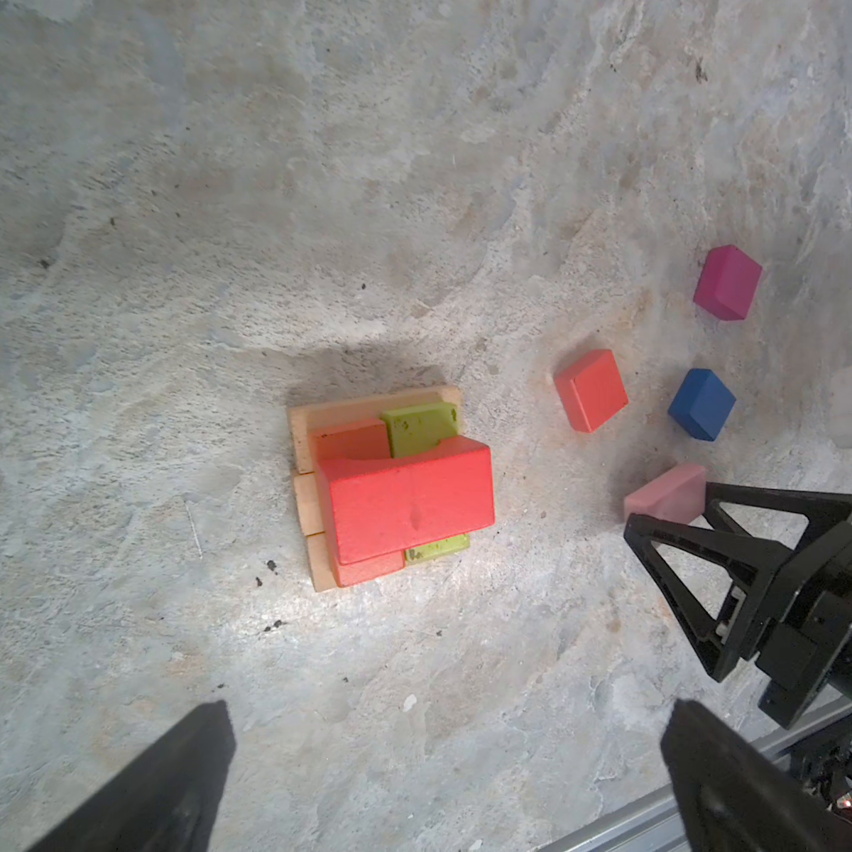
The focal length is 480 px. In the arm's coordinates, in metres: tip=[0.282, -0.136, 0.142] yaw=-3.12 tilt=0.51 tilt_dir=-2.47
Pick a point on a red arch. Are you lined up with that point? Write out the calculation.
Red arch: pixel (407, 501)
Spot straight below the gripper: (332, 536)
Gap right in the image ≈ 0.018 m
Gap up in the image ≈ 0.023 m
Image right, in the arm's axes = (cos(yaw), sin(yaw)) = (cos(-3.12), sin(-3.12)) = (-1.000, -0.022)
Image up, in the arm's axes = (-sin(yaw), cos(yaw)) = (0.022, -1.000)
Move = gap right × image right + gap up × image up = 0.018 × (-1.000, -0.022) + 0.023 × (0.022, -1.000) = (-0.017, -0.023) m
Goal = tip + move = (0.282, -0.136) + (-0.017, -0.023) = (0.265, -0.159) m
Length of the move = √((-0.017)² + (-0.023)²) = 0.029 m
Lined up (within 0.02 m)? 0.029 ≥ 0.02, so no
